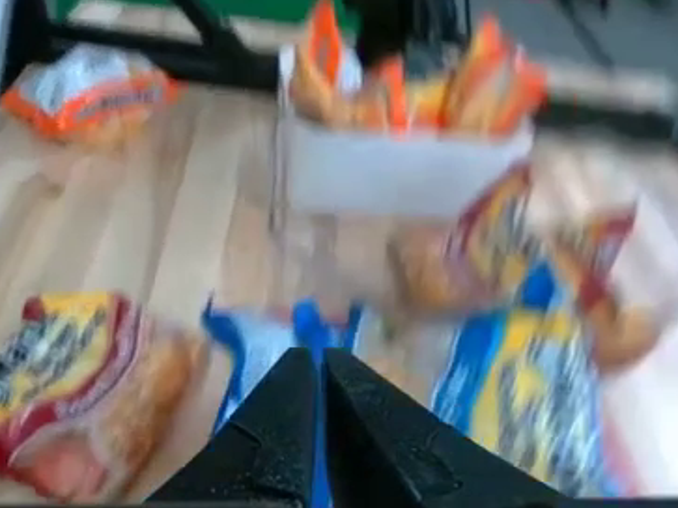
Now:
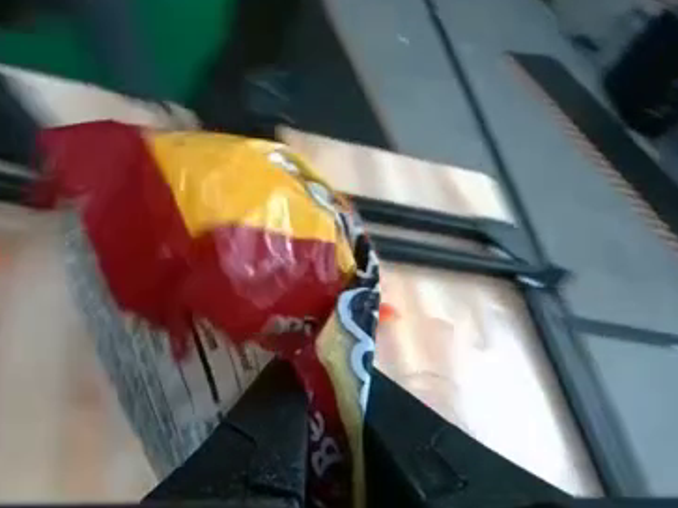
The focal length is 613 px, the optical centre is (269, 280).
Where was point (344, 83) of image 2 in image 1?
hidden
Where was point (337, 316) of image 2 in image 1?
moved
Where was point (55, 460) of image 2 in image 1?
[230, 236]
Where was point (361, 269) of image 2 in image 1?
moved
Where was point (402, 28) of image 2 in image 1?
hidden
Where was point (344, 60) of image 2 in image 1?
hidden
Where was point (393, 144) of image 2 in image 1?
hidden
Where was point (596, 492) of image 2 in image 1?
out of view
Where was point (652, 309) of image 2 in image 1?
out of view
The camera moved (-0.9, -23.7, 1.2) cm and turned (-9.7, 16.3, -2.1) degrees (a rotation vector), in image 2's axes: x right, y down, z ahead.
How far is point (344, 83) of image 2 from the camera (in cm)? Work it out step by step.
Match in image 1: hidden, so can't triangulate
Depth: about 255.9 cm
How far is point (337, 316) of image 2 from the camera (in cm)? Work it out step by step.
Match in image 1: it moved, so can't triangulate
Depth: about 9.5 cm
